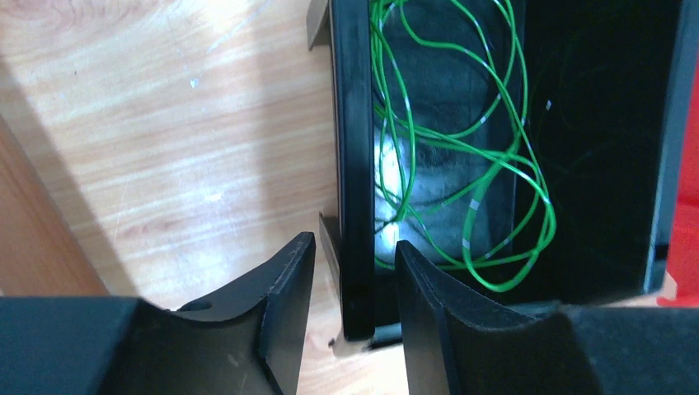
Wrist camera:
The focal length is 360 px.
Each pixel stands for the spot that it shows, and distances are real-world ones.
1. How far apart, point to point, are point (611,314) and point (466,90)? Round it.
16 cm
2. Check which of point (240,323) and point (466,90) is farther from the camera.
point (466,90)
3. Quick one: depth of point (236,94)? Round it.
16 cm
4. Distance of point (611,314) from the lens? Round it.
3 cm
